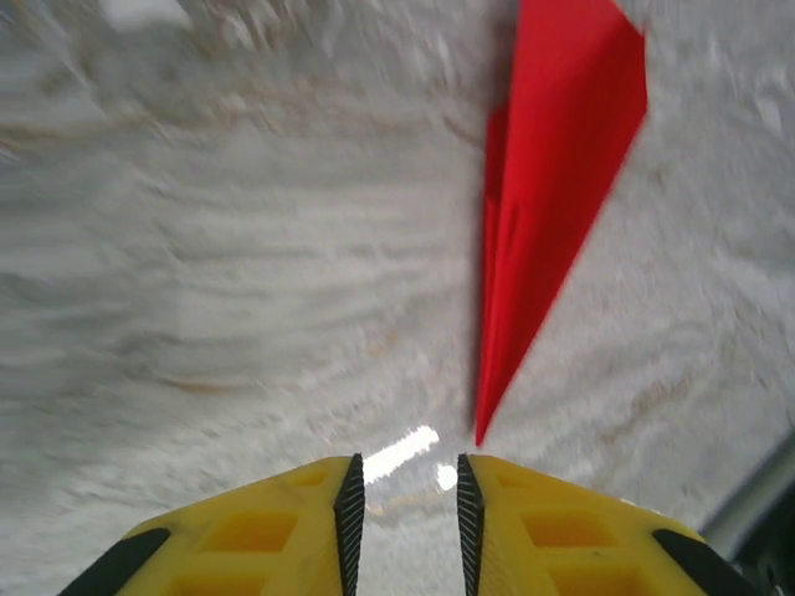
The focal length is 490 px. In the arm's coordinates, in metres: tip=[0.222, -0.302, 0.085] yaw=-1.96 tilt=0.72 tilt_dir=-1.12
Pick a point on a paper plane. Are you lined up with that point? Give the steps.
Paper plane: at (552, 186)
Going straight down, the gripper lands at: (294, 421)
Error right in the picture ~ 0.104 m
Error up in the picture ~ 0.089 m
Picture right, in the arm's axes = (cos(yaw), sin(yaw)) = (cos(-1.96), sin(-1.96)) = (-0.379, -0.925)
Picture up, in the arm's axes = (-sin(yaw), cos(yaw)) = (0.925, -0.379)
Move = error right * picture right + error up * picture up = 0.104 * (-0.379, -0.925) + 0.089 * (0.925, -0.379) = (0.043, -0.130) m
New position = tip + move = (0.222, -0.302) + (0.043, -0.130) = (0.265, -0.432) m
Length of the move = sqrt(0.043**2 + (-0.130)**2) = 0.137 m
Lined up (within 0.02 m)? 0.137 >= 0.02, so no
